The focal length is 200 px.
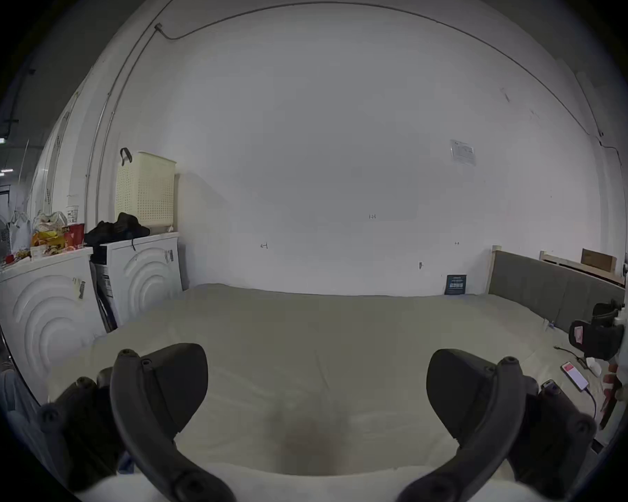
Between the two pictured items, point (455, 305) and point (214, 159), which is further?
point (214, 159)

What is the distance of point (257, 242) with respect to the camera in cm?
118.4

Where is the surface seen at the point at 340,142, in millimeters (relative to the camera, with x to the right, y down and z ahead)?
(155, -650, 1058)

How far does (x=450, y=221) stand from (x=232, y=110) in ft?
5.375

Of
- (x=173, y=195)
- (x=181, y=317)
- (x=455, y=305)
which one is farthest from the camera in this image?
(x=173, y=195)

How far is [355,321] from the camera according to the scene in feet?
2.545

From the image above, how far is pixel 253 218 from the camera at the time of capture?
3.825 ft

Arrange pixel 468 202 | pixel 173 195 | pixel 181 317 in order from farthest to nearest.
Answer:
pixel 173 195 → pixel 468 202 → pixel 181 317

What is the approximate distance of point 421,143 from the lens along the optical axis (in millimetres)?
1010

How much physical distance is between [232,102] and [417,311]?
1744 mm

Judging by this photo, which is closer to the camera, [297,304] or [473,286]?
[297,304]

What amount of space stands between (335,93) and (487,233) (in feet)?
4.640

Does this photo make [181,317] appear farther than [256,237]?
No

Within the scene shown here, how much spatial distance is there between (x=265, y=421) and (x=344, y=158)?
1.219m

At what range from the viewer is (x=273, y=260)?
3.902 ft

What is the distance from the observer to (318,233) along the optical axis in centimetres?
114.5

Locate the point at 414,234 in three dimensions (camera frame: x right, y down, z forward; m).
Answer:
(0.611, -0.104, 1.097)

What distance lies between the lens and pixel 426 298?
1.016 meters

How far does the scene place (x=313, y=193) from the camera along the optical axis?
3.661 feet

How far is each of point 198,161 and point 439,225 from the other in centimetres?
166.4

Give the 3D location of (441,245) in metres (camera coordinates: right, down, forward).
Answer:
(0.809, -0.041, 1.089)

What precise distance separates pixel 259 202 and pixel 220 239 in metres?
0.366

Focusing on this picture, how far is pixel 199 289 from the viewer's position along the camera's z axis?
104.7 cm
